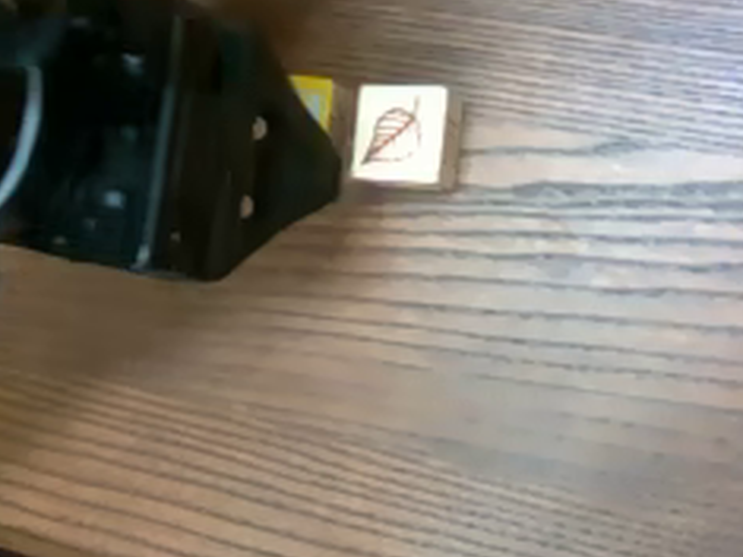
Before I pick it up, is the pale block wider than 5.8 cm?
No.

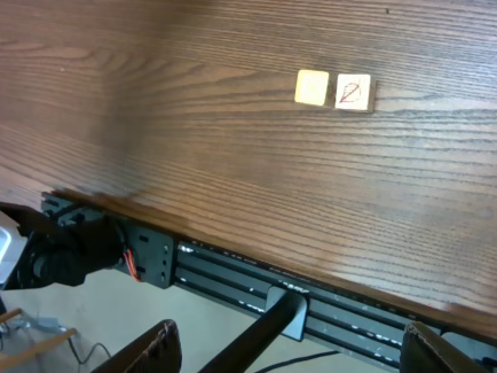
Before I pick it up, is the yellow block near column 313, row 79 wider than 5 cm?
No.

